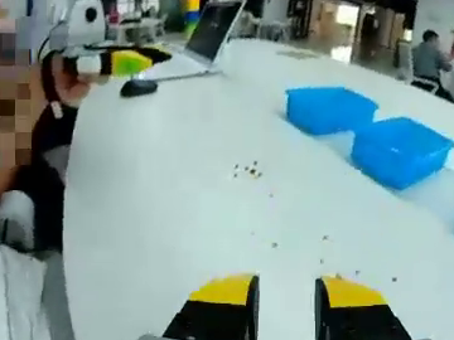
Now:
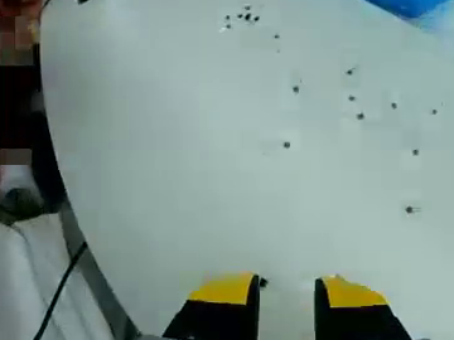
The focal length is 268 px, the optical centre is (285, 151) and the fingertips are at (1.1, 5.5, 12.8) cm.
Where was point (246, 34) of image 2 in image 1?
[246, 187]
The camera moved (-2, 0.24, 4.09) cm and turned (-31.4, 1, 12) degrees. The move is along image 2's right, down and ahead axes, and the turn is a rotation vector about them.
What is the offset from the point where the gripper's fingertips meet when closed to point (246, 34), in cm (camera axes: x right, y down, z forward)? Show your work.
Same point in image 1: (246, 187)
Lens distortion: too large to triangulate
Depth by eye ≈ 26.4 cm
Right of the camera ≈ -4.2 cm
Down from the camera ≈ -12.6 cm
From the fingertips = (right, down, depth) − fingertips = (-4.2, -12.6, 26.4) − (1.1, 5.5, 12.8) = (-5.3, -18.1, 13.6) cm
Is that point where the fingertips would close? no
